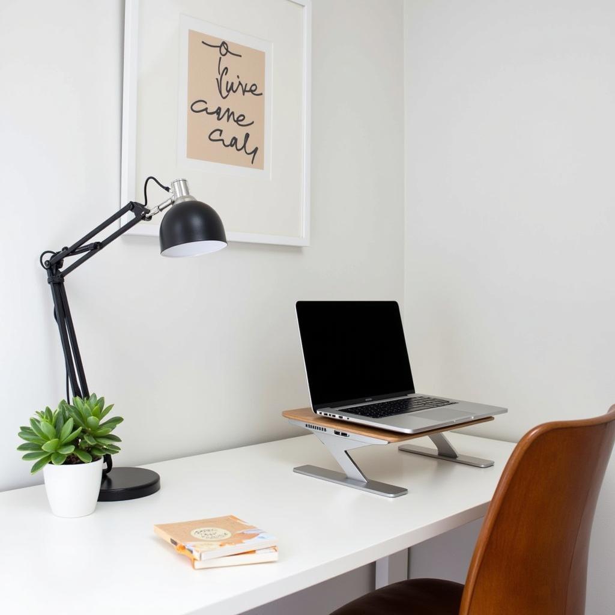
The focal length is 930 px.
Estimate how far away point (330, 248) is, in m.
2.215
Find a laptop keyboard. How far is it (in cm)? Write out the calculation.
Pixel: (398, 407)
Edge pixels: (345, 411), (456, 402)
Size in pixels = √((456 − 345)² + (411 − 402)²) = 111 px
True size ≈ 22.0 cm
Depth = focal length × true size / size in pixels = 930 × 22.0 / 111 = 184.3 cm
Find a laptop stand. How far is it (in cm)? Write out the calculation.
Pixel: (367, 437)
Edge pixels: (282, 413), (492, 463)
Size in pixels = √((492 − 282)² + (463 − 413)²) = 216 px
True size ≈ 40.0 cm
Depth = focal length × true size / size in pixels = 930 × 40.0 / 216 = 172.2 cm
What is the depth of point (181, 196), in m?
1.596
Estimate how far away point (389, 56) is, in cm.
236.5
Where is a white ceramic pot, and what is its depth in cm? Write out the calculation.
Pixel: (73, 487)
Edge pixels: (49, 502), (102, 470)
Size in pixels = √((102 − 49)² + (502 − 470)²) = 62 px
True size ≈ 9.9 cm
Depth = focal length × true size / size in pixels = 930 × 9.9 / 62 = 148.5 cm
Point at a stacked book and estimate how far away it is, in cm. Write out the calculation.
Pixel: (219, 542)
Edge pixels: (154, 531), (277, 548)
Size in pixels = √((277 − 154)² + (548 − 531)²) = 124 px
True size ≈ 18.3 cm
Depth = focal length × true size / size in pixels = 930 × 18.3 / 124 = 137.2 cm
